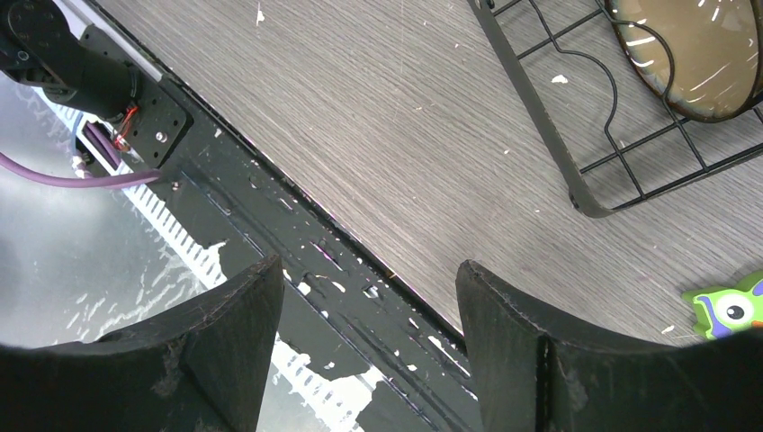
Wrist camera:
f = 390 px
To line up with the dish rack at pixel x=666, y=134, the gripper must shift right.
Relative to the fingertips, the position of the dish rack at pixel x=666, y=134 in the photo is higher.
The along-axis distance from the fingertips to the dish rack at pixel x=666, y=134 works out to 5.0in.
